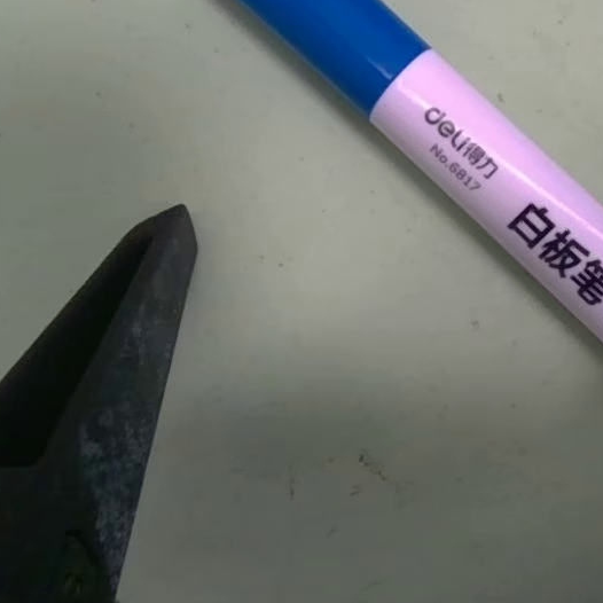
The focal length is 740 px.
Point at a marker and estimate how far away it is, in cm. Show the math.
Location: (523, 198)
Opposite edges: (517, 259), (582, 190)
Size in the image = sqrt((582 - 517)**2 + (259 - 190)**2) = 95 px
Actual size ~ 1.5 cm
Distance from the camera = focal length * actual size / size in the image = 740 * 1.5 / 95 = 11.7 cm
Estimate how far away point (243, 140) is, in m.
0.129
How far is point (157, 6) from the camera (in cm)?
12.9
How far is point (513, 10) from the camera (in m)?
0.131
